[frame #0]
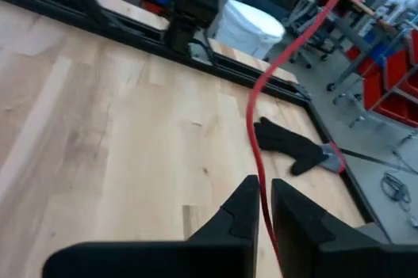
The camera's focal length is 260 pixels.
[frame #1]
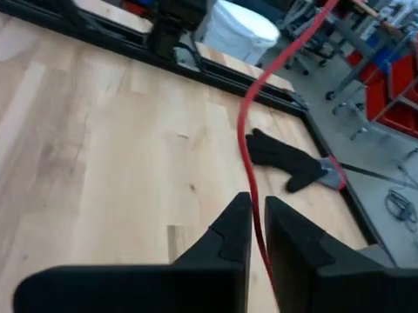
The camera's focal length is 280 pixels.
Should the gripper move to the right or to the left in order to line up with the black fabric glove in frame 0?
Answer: right
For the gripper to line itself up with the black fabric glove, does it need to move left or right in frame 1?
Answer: right
